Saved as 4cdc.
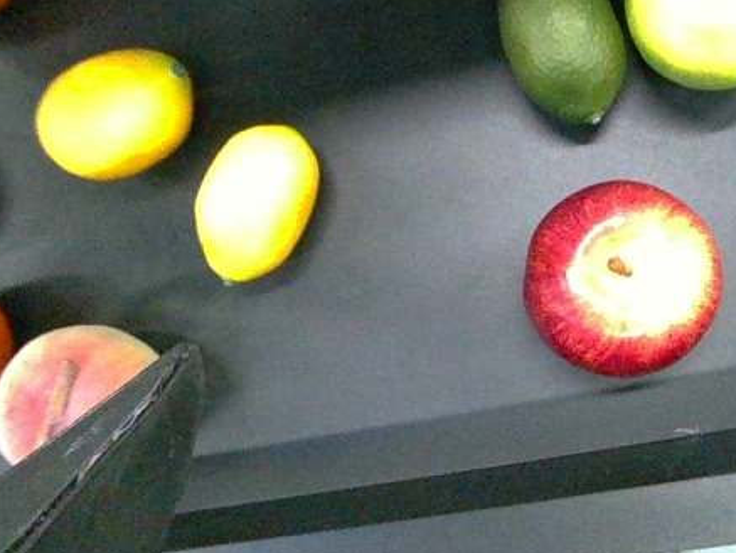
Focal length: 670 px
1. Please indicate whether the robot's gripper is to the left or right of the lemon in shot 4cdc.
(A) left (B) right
B
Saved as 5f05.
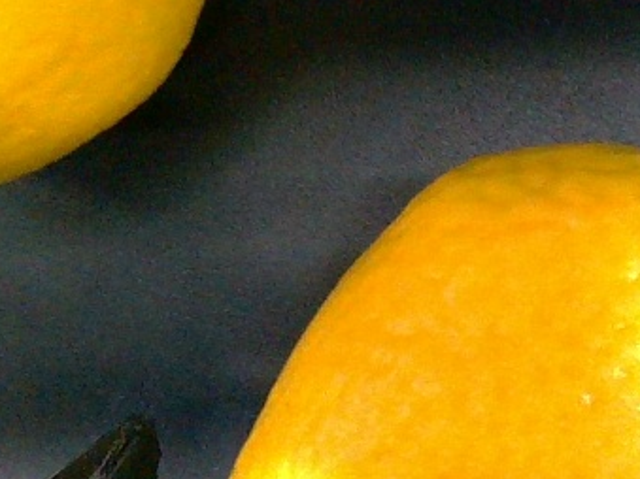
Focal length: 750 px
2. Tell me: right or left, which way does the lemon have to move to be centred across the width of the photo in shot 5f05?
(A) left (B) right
A
